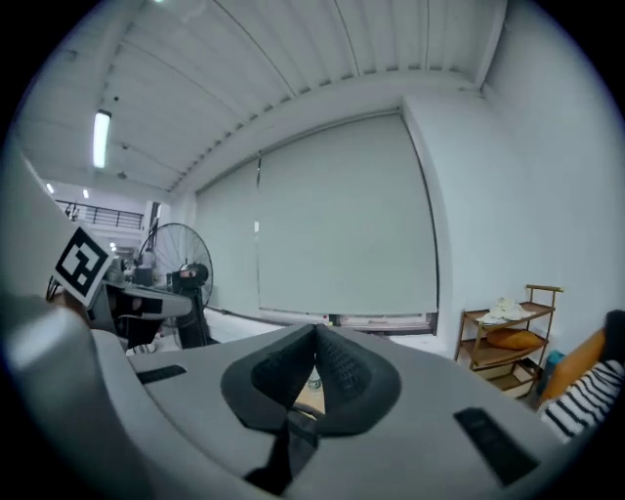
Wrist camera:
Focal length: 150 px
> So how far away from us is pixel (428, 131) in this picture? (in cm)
Pixel (428, 131) sits 100.5 centimeters from the camera.
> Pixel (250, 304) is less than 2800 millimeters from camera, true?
yes
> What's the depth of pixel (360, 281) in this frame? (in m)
Relative to the camera, pixel (360, 281) sits at a depth of 1.391 meters.
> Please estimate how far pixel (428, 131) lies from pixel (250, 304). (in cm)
The vector from pixel (428, 131) to pixel (250, 304) has a length of 292.5 centimeters.
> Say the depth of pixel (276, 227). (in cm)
The depth of pixel (276, 227) is 181.8 centimeters.
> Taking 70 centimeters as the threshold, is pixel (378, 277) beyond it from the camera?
yes
